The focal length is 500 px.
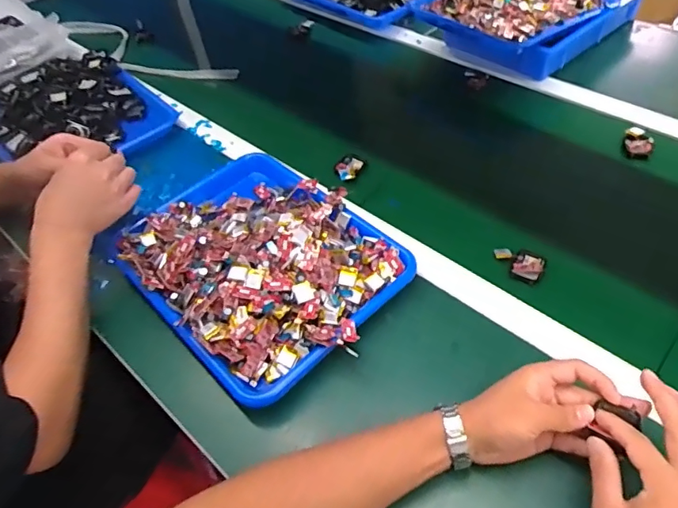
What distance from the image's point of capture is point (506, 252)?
59.4 cm

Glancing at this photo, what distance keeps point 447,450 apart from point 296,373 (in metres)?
0.167

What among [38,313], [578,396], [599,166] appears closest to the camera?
[578,396]

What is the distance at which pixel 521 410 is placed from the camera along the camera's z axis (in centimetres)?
40.3

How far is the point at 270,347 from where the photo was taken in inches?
20.38

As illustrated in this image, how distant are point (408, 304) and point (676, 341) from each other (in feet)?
0.937

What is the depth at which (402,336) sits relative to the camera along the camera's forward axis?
0.571 m

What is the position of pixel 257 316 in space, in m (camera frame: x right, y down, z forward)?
(-0.086, 0.067, 0.549)

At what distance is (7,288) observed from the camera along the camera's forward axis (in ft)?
2.465

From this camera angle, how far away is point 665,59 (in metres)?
0.836

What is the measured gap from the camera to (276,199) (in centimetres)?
67.0

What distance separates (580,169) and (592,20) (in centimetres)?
34.6

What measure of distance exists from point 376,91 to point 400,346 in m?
0.705

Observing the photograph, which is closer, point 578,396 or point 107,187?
point 578,396

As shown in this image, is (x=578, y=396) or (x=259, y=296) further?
(x=259, y=296)

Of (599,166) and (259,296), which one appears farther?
(599,166)

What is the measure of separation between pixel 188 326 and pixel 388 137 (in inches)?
29.17

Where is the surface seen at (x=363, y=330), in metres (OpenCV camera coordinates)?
(0.028, 0.085, 0.556)

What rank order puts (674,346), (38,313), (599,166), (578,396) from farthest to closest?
1. (599,166)
2. (38,313)
3. (674,346)
4. (578,396)

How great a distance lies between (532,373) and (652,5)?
2.461 metres

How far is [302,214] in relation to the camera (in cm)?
61.8

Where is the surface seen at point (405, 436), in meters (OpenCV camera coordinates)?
(0.058, 0.158, 0.432)

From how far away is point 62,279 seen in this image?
57.0 cm
